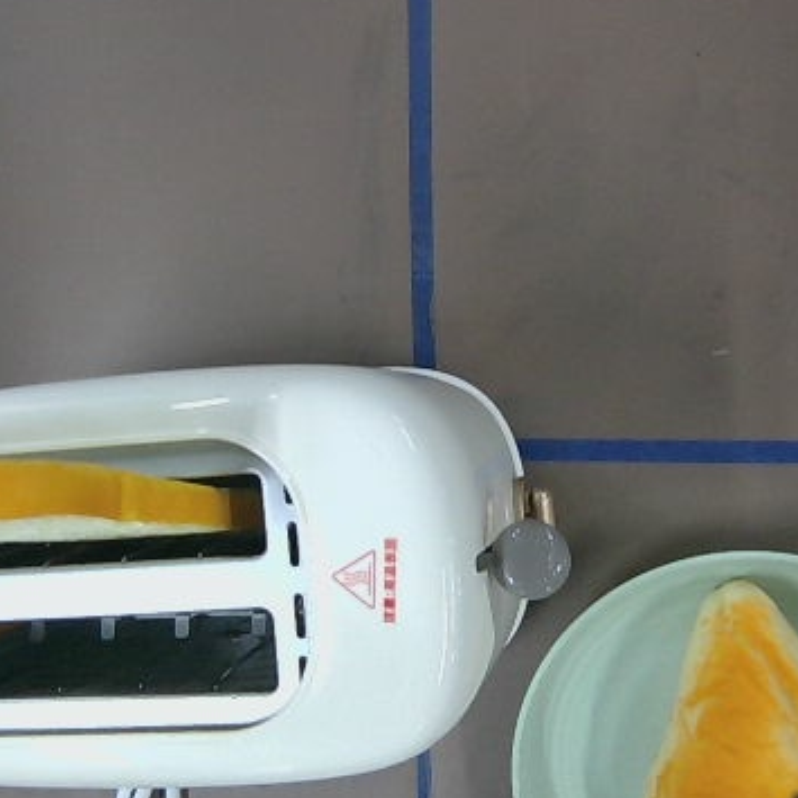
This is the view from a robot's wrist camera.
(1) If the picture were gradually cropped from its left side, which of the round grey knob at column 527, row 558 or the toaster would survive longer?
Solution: the round grey knob
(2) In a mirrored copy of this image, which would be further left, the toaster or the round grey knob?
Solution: the round grey knob
